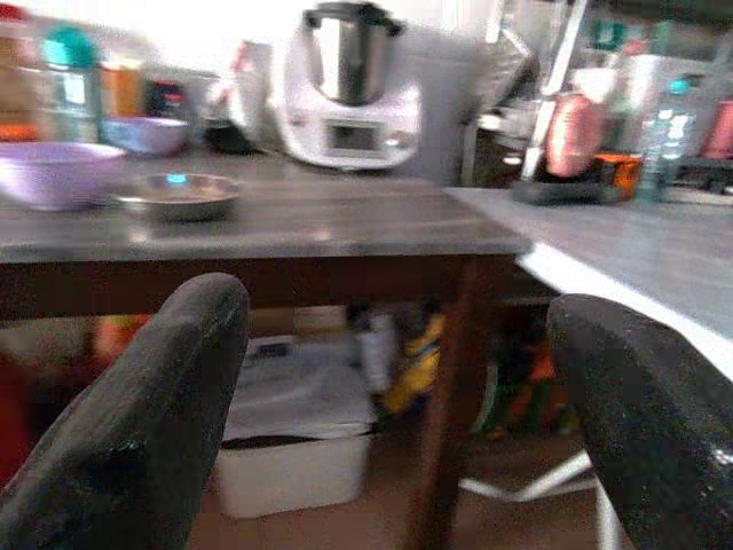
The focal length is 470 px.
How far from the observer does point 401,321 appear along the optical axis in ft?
3.706

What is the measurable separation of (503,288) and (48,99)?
2.332 feet

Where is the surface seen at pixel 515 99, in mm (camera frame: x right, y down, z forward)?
(289, -350, 920)

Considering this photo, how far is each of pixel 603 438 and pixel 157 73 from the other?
1.036 metres

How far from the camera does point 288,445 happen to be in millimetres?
876

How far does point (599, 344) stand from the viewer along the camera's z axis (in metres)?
0.082

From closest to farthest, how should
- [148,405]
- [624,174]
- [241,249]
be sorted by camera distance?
[148,405] < [241,249] < [624,174]

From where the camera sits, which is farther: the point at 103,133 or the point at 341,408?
the point at 341,408

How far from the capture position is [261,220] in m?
0.537

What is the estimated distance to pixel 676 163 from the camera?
845 millimetres

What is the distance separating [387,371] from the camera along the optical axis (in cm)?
104.5

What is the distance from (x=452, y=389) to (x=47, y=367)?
832 mm

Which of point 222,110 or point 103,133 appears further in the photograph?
point 222,110

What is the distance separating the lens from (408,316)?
3.661 feet

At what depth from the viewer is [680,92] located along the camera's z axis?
814 millimetres

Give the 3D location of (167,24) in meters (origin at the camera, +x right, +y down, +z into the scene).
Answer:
(-0.398, -0.491, 0.904)

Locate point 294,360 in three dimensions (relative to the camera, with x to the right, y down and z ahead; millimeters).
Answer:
(-164, 186, 1013)

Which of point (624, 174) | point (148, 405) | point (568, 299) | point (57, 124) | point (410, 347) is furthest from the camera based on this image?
point (410, 347)

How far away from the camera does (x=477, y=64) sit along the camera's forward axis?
40.85 inches

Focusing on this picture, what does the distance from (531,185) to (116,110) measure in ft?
2.489

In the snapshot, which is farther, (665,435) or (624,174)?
(624,174)

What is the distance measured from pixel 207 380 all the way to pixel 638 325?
73 millimetres

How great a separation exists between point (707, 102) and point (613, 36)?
10.29 inches
